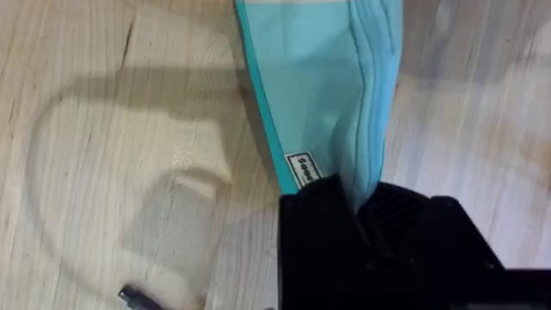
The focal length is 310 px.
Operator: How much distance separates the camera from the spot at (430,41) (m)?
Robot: Maybe 0.268 m.
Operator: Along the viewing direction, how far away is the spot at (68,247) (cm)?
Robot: Its depth is about 22.2 cm.
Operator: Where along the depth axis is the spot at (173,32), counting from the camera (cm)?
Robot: 22.5 cm.
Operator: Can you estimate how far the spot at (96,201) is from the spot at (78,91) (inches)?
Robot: That's roughly 3.1 in.
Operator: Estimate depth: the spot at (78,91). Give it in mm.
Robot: Maybe 215 mm.
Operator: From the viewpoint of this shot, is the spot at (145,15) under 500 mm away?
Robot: yes
